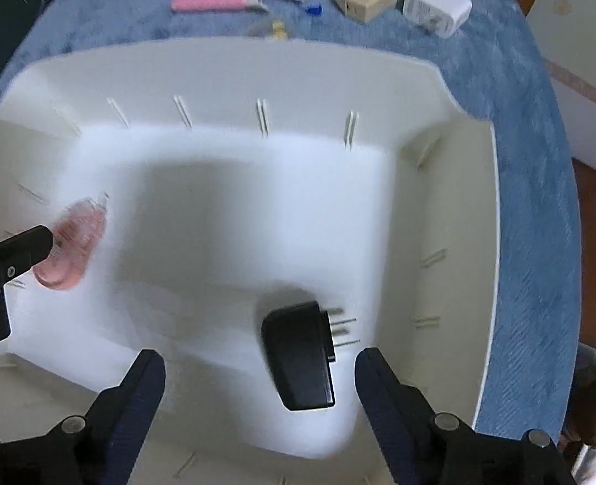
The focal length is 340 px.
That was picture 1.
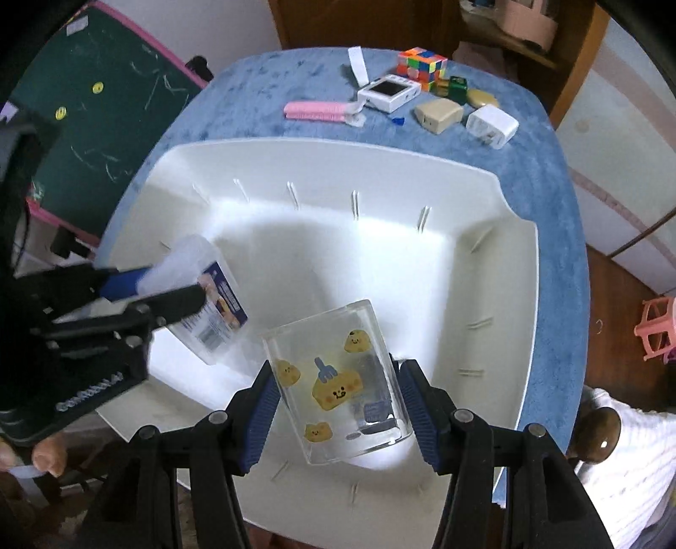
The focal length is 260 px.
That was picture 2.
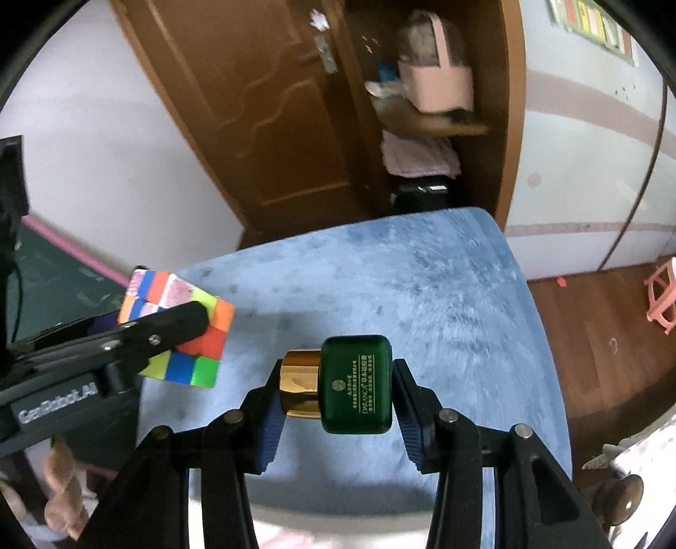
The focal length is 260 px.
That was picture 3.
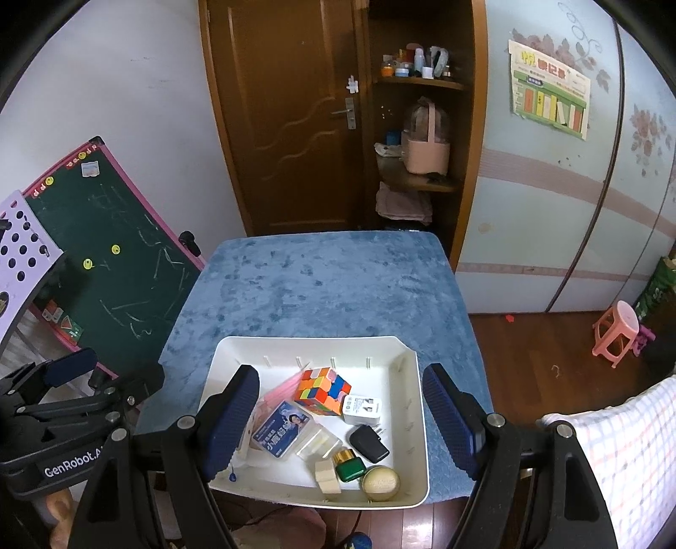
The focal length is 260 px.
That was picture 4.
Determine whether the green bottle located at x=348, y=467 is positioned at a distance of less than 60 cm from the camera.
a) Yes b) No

a) Yes

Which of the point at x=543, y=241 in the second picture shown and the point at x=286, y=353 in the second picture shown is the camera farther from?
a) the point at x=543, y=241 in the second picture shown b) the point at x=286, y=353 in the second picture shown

a) the point at x=543, y=241 in the second picture shown

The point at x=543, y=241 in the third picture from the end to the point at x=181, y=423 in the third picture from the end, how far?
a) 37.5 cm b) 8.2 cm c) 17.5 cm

a) 37.5 cm

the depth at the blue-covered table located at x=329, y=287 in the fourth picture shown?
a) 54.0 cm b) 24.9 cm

a) 54.0 cm

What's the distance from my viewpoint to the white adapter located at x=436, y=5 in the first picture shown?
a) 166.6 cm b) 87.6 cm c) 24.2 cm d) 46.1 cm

c) 24.2 cm

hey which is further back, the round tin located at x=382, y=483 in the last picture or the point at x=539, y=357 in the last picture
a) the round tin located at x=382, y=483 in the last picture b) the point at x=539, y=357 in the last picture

b) the point at x=539, y=357 in the last picture

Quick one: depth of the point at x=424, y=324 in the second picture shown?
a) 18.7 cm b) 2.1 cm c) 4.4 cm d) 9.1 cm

a) 18.7 cm

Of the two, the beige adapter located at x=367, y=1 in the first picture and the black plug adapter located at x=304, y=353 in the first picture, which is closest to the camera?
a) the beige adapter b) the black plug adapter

b) the black plug adapter

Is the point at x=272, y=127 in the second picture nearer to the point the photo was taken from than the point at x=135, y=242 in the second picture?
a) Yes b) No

b) No

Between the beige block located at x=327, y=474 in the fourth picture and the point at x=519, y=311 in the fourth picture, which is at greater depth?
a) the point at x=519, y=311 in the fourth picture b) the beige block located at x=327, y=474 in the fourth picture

a) the point at x=519, y=311 in the fourth picture

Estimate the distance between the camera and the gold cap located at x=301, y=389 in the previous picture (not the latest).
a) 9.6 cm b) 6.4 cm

a) 9.6 cm

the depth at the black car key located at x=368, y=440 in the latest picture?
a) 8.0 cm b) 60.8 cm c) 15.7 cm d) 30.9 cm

d) 30.9 cm

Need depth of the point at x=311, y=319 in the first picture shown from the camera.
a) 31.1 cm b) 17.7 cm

b) 17.7 cm

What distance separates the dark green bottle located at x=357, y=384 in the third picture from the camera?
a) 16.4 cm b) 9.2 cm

b) 9.2 cm

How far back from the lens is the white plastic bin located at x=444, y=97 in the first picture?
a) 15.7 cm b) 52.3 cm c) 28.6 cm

a) 15.7 cm

